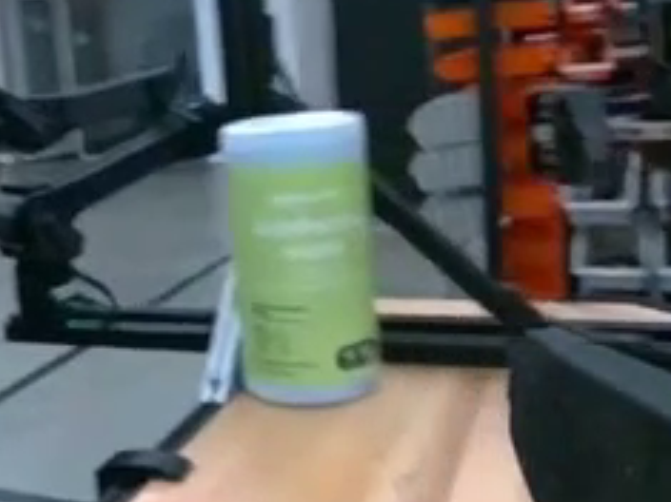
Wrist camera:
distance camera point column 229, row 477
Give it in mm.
Around 593 mm.
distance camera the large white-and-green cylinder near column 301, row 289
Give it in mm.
Around 680 mm.
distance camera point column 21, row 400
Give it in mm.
Around 2913 mm.
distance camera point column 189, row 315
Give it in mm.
Around 878 mm.
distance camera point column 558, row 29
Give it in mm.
Around 2447 mm.
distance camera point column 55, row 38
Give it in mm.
Around 5120 mm.
